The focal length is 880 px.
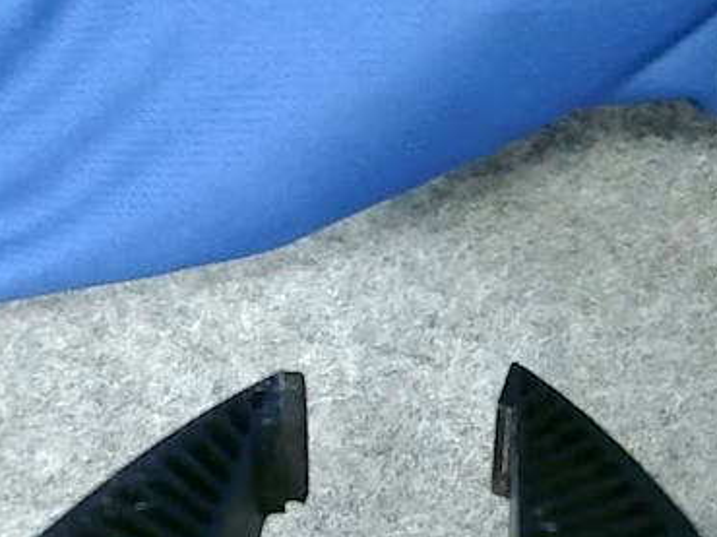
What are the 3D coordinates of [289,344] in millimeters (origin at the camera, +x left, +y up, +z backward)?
(13, -14, -163)

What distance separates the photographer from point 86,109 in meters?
0.130

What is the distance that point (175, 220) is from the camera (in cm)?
13.4

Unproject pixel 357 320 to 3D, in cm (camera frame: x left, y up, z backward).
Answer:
(0.0, -1.0, -16.2)

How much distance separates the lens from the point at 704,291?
161mm

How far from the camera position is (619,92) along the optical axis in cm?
13.1

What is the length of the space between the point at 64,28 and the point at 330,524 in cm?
10.6

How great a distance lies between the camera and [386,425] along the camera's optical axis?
16.9 cm

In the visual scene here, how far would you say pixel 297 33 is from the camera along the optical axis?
0.403ft

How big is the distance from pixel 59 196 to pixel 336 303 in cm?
5.3

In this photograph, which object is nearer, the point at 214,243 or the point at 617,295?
the point at 214,243

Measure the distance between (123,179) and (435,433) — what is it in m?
0.077

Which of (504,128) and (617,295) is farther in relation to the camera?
(617,295)

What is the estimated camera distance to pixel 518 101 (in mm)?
126

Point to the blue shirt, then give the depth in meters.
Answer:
(219, 35), 0.125 meters

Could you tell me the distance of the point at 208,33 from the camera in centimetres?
12.5

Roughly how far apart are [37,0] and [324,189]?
0.162 ft
